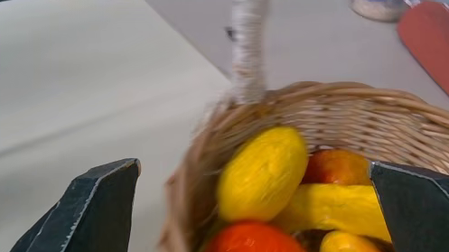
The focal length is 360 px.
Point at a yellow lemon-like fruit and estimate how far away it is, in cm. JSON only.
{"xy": [261, 172], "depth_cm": 20.8}
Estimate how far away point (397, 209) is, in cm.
9.0
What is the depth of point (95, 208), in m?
0.071
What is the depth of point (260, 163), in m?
0.211
